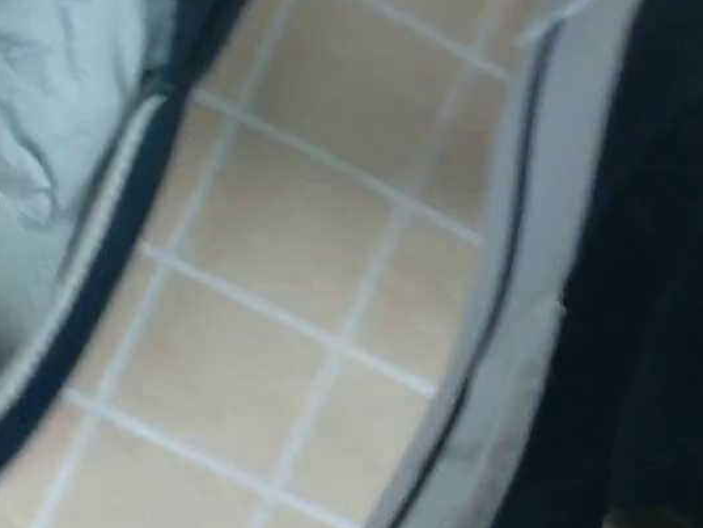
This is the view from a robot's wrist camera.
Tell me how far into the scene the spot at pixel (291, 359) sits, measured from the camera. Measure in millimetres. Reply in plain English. Relative to the camera, the spot at pixel (291, 359) sits at a depth of 303 millimetres.
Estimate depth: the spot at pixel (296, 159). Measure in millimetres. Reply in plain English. The camera is separated from the spot at pixel (296, 159) by 304 millimetres.
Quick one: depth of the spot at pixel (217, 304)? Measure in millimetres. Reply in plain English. The camera sees the spot at pixel (217, 304) at a depth of 298 millimetres.
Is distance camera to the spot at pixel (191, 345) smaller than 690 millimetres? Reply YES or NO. YES.
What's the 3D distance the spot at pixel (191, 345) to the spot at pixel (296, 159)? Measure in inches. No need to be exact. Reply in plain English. Straight-line distance, the spot at pixel (191, 345) to the spot at pixel (296, 159): 2 inches.
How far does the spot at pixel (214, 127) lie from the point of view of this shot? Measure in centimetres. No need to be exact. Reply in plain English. The spot at pixel (214, 127) lies at roughly 30 centimetres from the camera.
